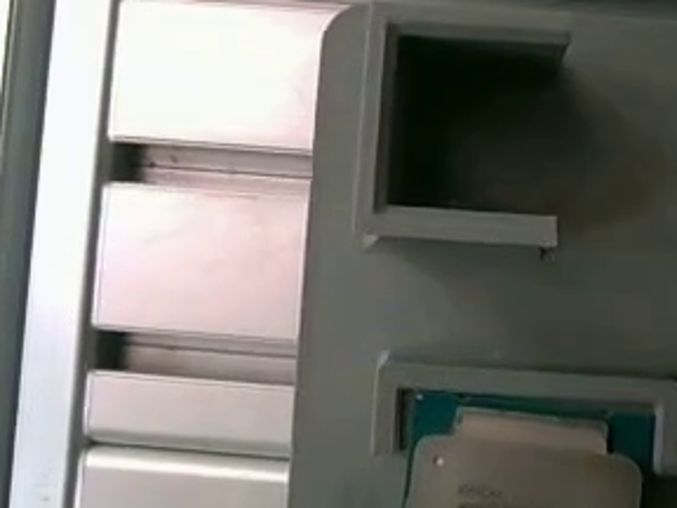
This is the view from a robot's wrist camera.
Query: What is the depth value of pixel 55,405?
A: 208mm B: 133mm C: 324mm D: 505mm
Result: A
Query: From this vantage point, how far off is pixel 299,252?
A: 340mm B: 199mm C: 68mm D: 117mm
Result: B
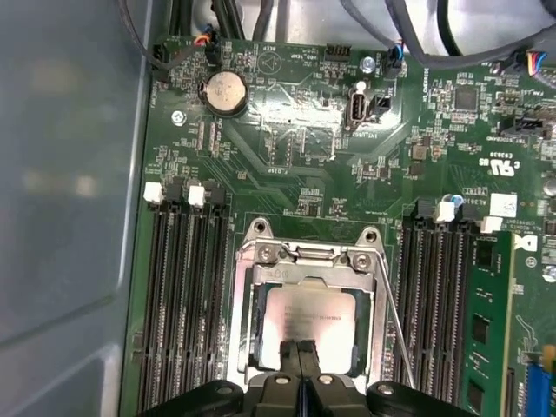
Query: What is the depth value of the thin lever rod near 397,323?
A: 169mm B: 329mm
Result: A
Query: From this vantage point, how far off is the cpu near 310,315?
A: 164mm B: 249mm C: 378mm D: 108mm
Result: A
